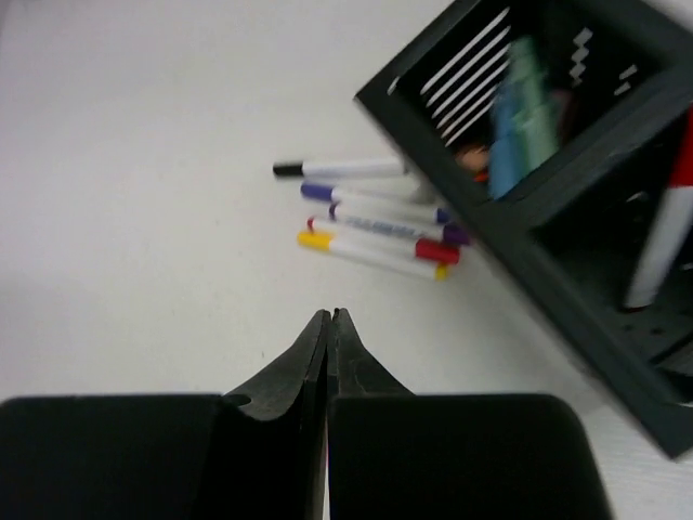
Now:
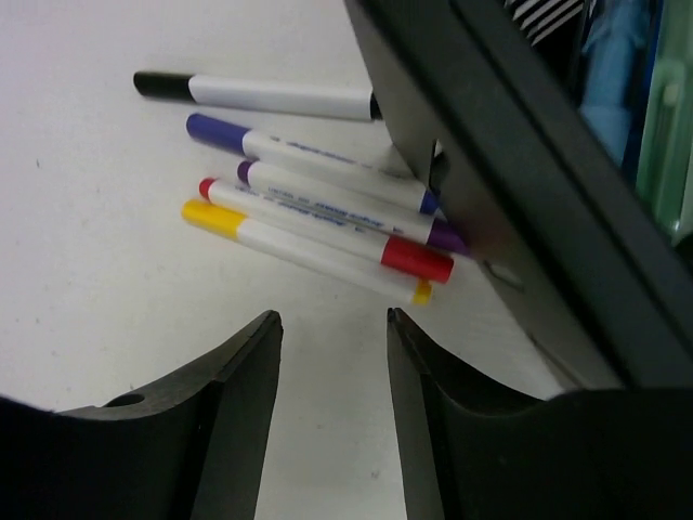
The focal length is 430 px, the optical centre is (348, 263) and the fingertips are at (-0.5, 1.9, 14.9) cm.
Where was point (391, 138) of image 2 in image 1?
[418, 183]
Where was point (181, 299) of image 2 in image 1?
[295, 292]
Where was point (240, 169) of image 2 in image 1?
[330, 209]
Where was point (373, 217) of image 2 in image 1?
[408, 228]
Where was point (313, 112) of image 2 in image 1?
[371, 173]
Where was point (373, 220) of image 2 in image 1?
[408, 230]
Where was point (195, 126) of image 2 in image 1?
[305, 189]
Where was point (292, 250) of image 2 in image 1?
[361, 254]
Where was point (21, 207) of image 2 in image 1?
[205, 247]
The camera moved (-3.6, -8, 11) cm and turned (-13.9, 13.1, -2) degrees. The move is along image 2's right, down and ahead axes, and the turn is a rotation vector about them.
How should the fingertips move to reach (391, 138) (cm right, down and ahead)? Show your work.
Same point in image 1: (418, 183)
Lens distortion: small
Without the rotation = (418, 183) rotated by (13.9, -13.1, 2) degrees = (325, 70)
Disparity in y = 70 − 138 = -68 px
Pixels from centre = 70 − 263 = -193 px
Depth = (focal length × move down − pixels from centre × move ahead) / disparity = (430 × (-8) − (-193) × 11) / (-68) = (-3440 − (-2123)) / (-68) = -1317 / (-68) = 19.4 cm
Right of the camera = (x − centre x) × depth / focal length = (391 − 348) × 19.4 / 430 = 1.9 cm
Down from the camera = (y − centre y) × depth / focal length = (138 − 263) × 19.4 / 430 = -5.6 cm
From the fingertips = (right, down, depth) − fingertips = (1.9, -5.6, 19.4) − (-0.5, 1.9, 14.9) = (2.4, -7.5, 4.5) cm
Between the fingers? no
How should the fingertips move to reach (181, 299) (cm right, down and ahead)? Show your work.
Same point in image 1: (295, 292)
Lens distortion: small
Without the rotation = (295, 292) rotated by (13.9, -13.1, 2) degrees = (189, 181)
Disparity in y = 181 − 299 = -118 px
Pixels from centre = 181 − 263 = -82 px
Depth = (focal length × move down − pixels from centre × move ahead) / disparity = (430 × (-8) − (-82) × 11) / (-118) = (-3440 − (-902)) / (-118) = -2538 / (-118) = 21.5 cm
Right of the camera = (x − centre x) × depth / focal length = (181 − 348) × 21.5 / 430 = -8.3 cm
Down from the camera = (y − centre y) × depth / focal length = (299 − 263) × 21.5 / 430 = 1.8 cm
From the fingertips = (right, down, depth) − fingertips = (-8.3, 1.8, 21.5) − (-0.5, 1.9, 14.9) = (-7.8, -0.1, 6.6) cm
Between the fingers? no
